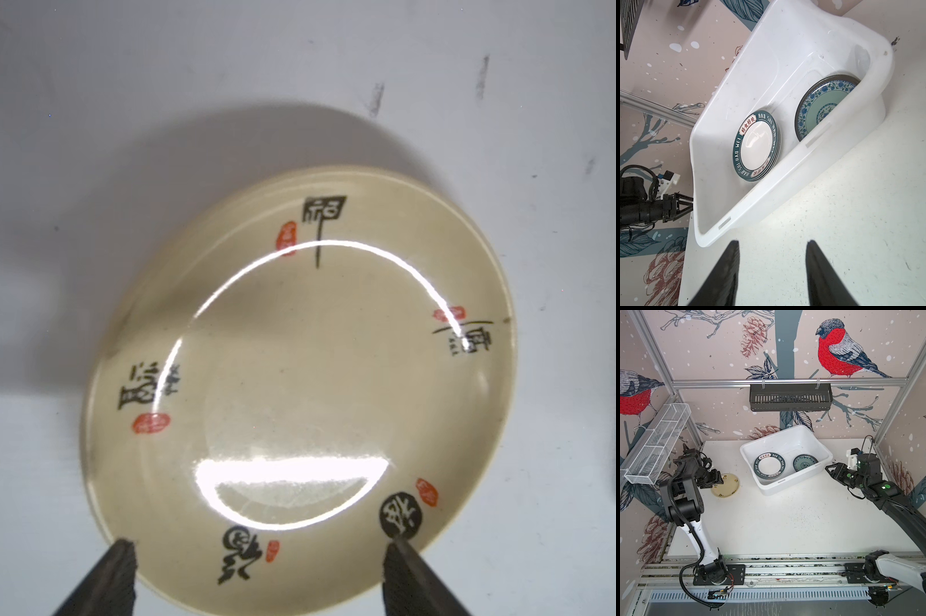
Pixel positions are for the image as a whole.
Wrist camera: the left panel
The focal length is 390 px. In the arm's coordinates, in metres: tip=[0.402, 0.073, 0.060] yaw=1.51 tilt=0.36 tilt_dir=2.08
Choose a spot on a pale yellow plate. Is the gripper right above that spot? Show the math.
Pale yellow plate: at (299, 387)
Going straight down, the gripper lands at: (216, 459)
Gap right in the picture ≈ 0.030 m
Gap up in the picture ≈ 0.022 m
Picture right, in the arm's axes = (cos(yaw), sin(yaw)) = (cos(1.51), sin(1.51)) = (0.061, 0.998)
Picture up, in the arm's axes = (-sin(yaw), cos(yaw)) = (-0.998, 0.061)
Move = gap right * picture right + gap up * picture up = 0.030 * (0.061, 0.998) + 0.022 * (-0.998, 0.061) = (-0.020, 0.031) m
Goal = tip + move = (0.402, 0.073) + (-0.020, 0.031) = (0.382, 0.104) m
Length of the move = sqrt((-0.020)^2 + 0.031^2) = 0.037 m
Lined up (within 0.02 m)? 0.037 >= 0.02, so no
